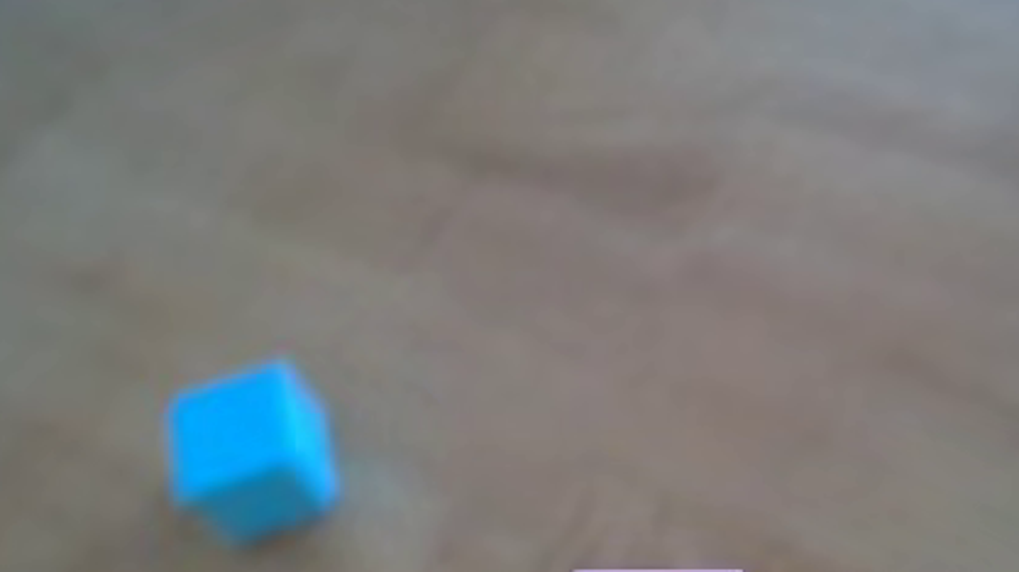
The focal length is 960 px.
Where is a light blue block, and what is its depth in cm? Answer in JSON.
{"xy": [252, 465], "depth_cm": 23.2}
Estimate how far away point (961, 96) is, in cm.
30.3
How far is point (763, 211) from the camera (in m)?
0.290
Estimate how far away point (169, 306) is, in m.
0.300
